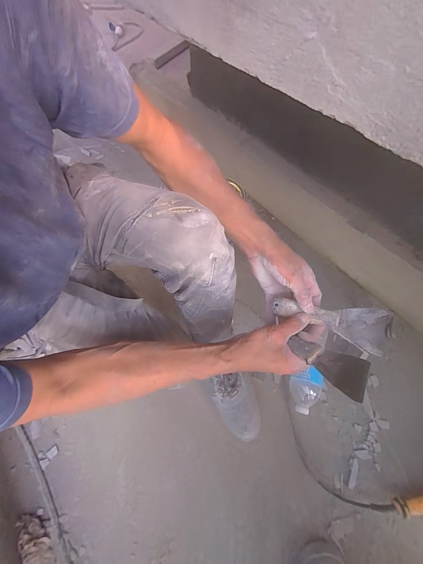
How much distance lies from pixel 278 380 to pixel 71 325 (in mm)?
550

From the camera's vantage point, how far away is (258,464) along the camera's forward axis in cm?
61.0

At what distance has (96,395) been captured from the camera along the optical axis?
12.31 inches

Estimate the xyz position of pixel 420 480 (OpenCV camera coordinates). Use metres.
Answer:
(0.487, 0.461, 0.589)

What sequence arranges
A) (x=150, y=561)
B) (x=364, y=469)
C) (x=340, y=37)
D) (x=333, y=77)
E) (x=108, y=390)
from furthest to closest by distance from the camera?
(x=364, y=469) → (x=150, y=561) → (x=108, y=390) → (x=333, y=77) → (x=340, y=37)

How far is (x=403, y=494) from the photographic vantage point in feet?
1.91

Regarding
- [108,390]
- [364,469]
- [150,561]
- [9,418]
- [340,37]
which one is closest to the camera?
[340,37]

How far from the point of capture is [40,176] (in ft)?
0.68

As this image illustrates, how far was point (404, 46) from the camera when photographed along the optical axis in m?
0.16

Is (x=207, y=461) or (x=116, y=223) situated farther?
(x=207, y=461)

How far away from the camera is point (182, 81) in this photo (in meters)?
1.51

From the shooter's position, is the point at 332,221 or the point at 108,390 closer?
the point at 108,390

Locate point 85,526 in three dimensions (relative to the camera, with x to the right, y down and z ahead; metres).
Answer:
(-0.288, 0.550, 0.552)

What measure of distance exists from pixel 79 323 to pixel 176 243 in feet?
0.89

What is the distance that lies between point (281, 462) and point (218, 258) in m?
0.59

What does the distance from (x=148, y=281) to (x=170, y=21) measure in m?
0.64

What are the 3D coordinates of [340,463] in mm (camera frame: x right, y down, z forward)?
(316, 443, 611)

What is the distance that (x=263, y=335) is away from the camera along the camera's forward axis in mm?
354

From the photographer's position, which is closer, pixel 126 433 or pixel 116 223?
pixel 116 223

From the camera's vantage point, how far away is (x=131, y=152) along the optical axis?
44.01 inches

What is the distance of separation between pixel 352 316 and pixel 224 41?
0.41 metres

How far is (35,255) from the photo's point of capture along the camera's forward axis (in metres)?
0.26

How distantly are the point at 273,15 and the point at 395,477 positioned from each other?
0.90 meters
